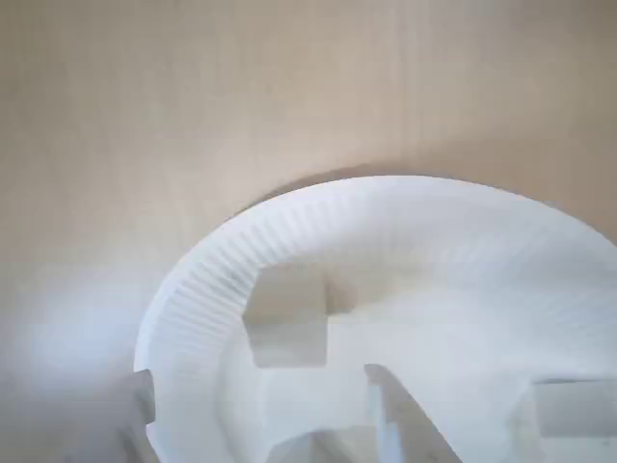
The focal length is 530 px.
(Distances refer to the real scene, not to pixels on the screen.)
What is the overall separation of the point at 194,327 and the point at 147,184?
51 millimetres

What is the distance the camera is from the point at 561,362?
0.149 metres

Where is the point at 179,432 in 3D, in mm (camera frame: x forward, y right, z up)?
(192, -68, -84)

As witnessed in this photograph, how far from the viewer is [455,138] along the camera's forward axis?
0.479 ft

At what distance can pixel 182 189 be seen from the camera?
0.540 feet

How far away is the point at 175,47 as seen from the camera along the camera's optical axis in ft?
0.491

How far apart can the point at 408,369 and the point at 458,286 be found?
40 mm

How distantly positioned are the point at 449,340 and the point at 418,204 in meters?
0.052

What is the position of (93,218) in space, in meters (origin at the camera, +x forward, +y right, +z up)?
(0.173, -0.092, 0.004)

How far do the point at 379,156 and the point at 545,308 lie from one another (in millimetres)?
65

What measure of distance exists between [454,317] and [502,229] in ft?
0.122

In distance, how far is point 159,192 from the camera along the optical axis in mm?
166

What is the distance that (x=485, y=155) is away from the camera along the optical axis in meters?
0.146

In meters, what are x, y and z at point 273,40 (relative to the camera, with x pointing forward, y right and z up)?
(0.145, -0.022, 0.055)

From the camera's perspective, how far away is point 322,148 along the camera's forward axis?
153 millimetres

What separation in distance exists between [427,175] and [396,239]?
0.069 ft

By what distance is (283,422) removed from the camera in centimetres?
18.8

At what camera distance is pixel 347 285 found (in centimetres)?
16.2
